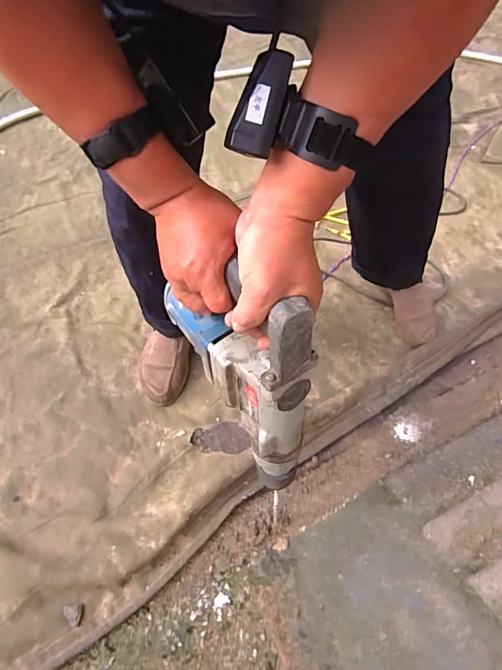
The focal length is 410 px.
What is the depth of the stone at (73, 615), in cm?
64.3
